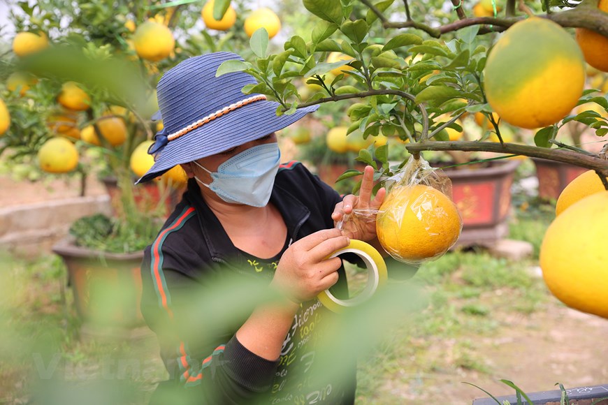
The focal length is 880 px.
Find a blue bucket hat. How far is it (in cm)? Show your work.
Location: (210, 113)
Edge pixels: (155, 135), (317, 106)
Apparent size = √((317 − 155)² + (135 − 106)²) = 165 px
Actual size ≈ 32.1 cm
Depth = focal length × actual size ÷ apparent size = 880 × 32.1 ÷ 165 = 171.2 cm
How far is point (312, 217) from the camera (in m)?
1.95
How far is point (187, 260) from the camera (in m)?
1.72
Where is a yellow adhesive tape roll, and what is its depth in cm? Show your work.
Location: (372, 276)
Edge pixels: (334, 311), (376, 250)
Apparent size = √((376 − 334)² + (311 − 250)²) = 74 px
Actual size ≈ 11.8 cm
Depth = focal length × actual size ÷ apparent size = 880 × 11.8 ÷ 74 = 140.3 cm
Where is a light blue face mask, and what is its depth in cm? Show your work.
Location: (247, 176)
Edge pixels: (214, 192), (279, 159)
Apparent size = √((279 − 214)² + (192 − 159)²) = 73 px
Actual size ≈ 14.9 cm
Depth = focal length × actual size ÷ apparent size = 880 × 14.9 ÷ 73 = 179.6 cm
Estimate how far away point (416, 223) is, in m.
1.36
